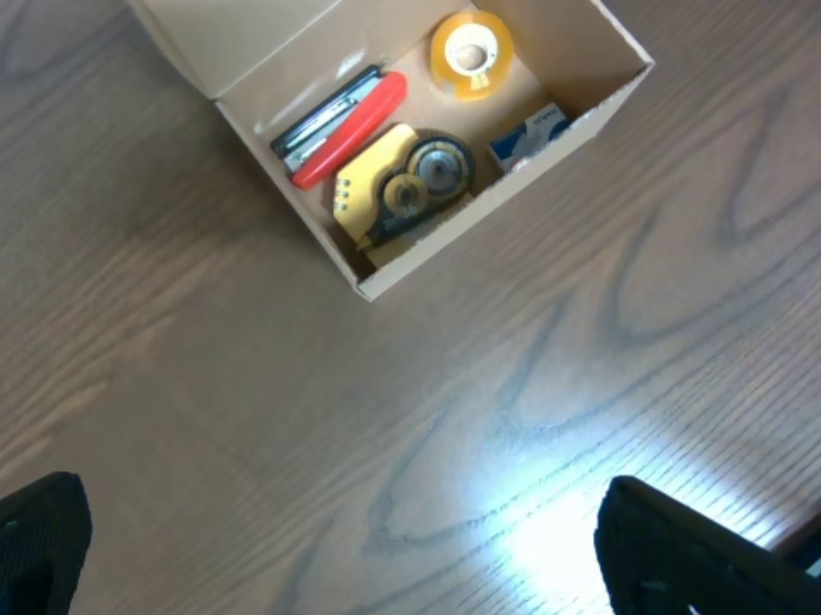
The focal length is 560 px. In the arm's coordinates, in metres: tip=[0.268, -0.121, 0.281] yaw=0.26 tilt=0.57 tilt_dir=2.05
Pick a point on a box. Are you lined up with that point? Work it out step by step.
Box: pixel (267, 53)
Going straight down, the gripper lands at: (395, 401)
Error right in the image ~ -0.066 m
Error up in the image ~ 0.196 m
Image right, in the arm's axes = (cos(yaw), sin(yaw)) = (cos(0.26), sin(0.26)) = (0.966, 0.257)
Image up, in the arm's axes = (-sin(yaw), cos(yaw)) = (-0.257, 0.966)
Move = error right * image right + error up * image up = -0.066 * (0.966, 0.257) + 0.196 * (-0.257, 0.966) = (-0.114, 0.172) m
Goal = tip + move = (0.268, -0.121) + (-0.114, 0.172) = (0.154, 0.051) m
Distance to move = sqrt((-0.114)**2 + 0.172**2) = 0.206 m
Lined up (within 0.02 m)? 0.206 >= 0.02, so no
